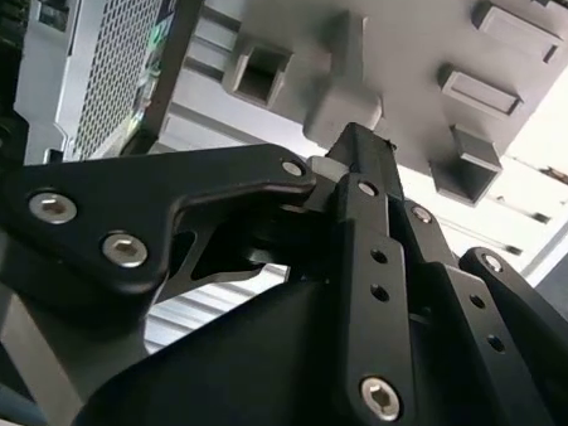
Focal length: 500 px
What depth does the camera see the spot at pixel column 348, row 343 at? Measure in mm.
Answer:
Looks like 73 millimetres.
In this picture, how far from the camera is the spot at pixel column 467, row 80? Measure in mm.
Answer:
Close to 329 millimetres.
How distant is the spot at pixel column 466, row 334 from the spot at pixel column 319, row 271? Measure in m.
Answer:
approx 0.033 metres
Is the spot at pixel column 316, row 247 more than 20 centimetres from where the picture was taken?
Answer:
No.
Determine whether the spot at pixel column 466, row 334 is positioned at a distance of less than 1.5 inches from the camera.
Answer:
No.
